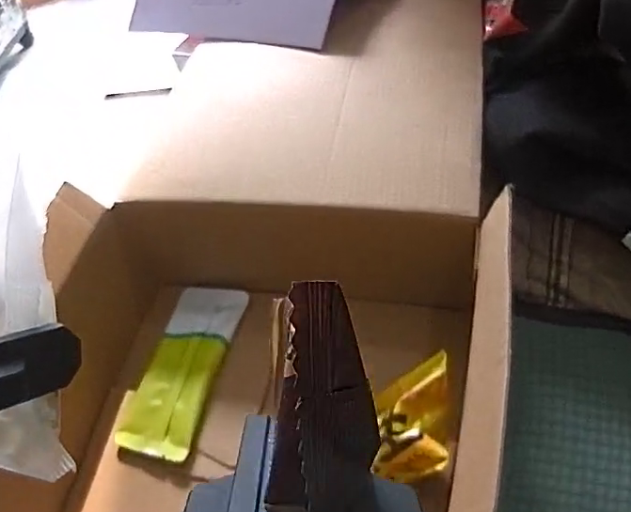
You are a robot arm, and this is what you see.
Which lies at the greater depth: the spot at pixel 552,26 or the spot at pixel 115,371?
spot at pixel 115,371
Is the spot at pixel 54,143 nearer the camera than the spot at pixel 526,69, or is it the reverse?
spot at pixel 526,69
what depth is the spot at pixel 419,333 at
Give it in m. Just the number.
0.358
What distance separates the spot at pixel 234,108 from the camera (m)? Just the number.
0.383
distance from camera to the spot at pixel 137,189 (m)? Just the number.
0.362
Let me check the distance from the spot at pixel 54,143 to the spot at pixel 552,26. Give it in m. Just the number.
1.282
